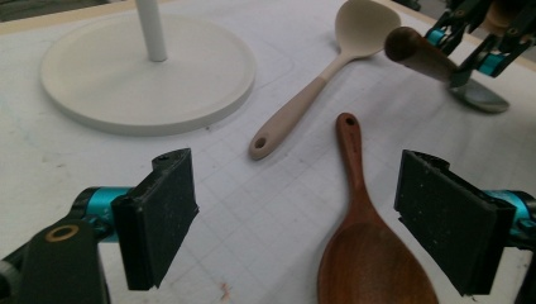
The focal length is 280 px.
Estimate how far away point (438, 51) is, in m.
0.196
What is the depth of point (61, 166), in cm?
20.3
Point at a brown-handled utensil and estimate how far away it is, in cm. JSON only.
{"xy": [410, 51], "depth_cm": 17.4}
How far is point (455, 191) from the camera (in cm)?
7.3
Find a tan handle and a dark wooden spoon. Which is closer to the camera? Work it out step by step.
Tan handle: at (278, 127), depth ≈ 24.3 cm
Dark wooden spoon: at (371, 272), depth ≈ 17.7 cm
Compare the depths: 17.7 < 24.3
Closer: dark wooden spoon
